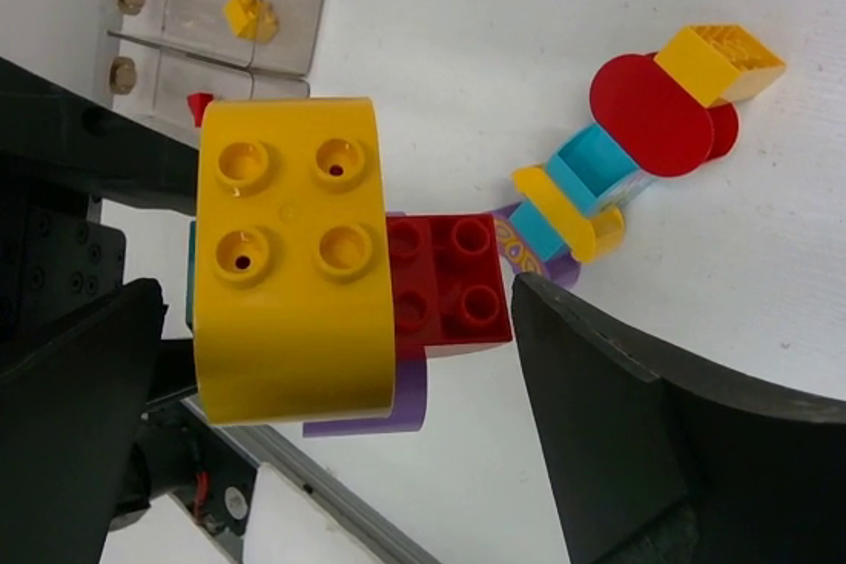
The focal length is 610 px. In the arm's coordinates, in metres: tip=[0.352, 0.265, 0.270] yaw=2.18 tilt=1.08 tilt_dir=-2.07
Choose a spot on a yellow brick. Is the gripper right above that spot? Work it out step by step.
Yellow brick: at (295, 331)
Where the gripper would land: (634, 250)
Offset right in the image ≈ 0.029 m (measured parallel to the ground, though from here the point appears left of the landing spot)
Offset up in the image ≈ -0.003 m
Image right, in the arm's axes = (cos(yaw), sin(yaw)) = (cos(2.18), sin(2.18)) = (-0.572, 0.820)
Image up, in the arm's axes = (-sin(yaw), cos(yaw)) = (-0.820, -0.572)
Move = offset right × image right + offset up × image up = 0.029 × (-0.572, 0.820) + (-0.003) × (-0.820, -0.572) = (-0.014, 0.025) m
Target = tip + move = (0.352, 0.265) + (-0.014, 0.025) = (0.338, 0.290) m
Distance to move = √((-0.014)² + 0.025²) = 0.029 m
Lined up (within 0.02 m)? 0.029 ≥ 0.02, so no
